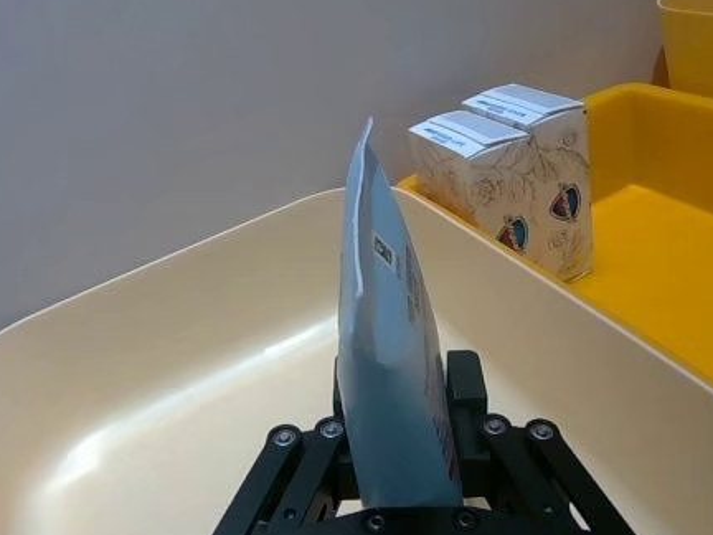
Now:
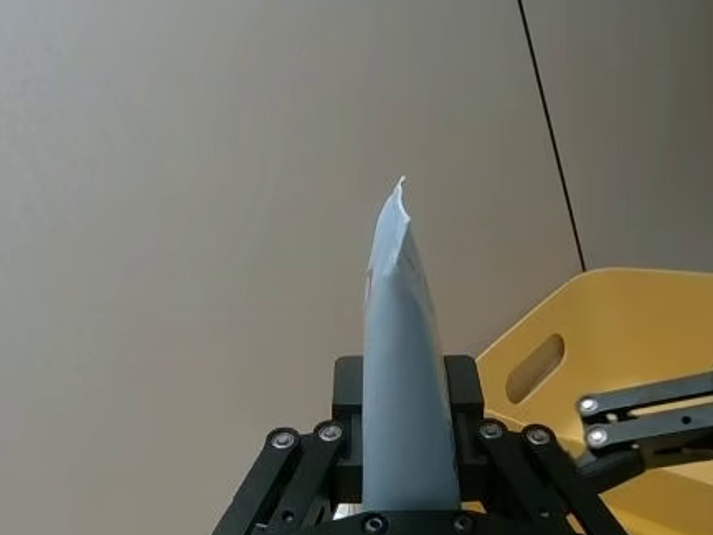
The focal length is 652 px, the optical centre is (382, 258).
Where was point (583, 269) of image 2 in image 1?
out of view
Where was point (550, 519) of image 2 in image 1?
on the gripper
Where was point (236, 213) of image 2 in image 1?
out of view
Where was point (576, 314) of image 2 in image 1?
out of view
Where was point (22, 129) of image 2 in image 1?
out of view
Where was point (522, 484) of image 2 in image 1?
on the gripper
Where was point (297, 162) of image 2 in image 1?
out of view
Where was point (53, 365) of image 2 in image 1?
out of view
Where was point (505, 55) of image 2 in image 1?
out of view
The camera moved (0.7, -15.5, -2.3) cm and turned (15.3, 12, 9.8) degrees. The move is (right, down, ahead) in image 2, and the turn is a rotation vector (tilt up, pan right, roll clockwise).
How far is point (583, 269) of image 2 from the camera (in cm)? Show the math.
In image 1: out of view, so can't triangulate
Depth ≈ 57.1 cm
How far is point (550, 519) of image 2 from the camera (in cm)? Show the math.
In image 1: it moves with the camera, so can't triangulate
Depth ≈ 13.5 cm
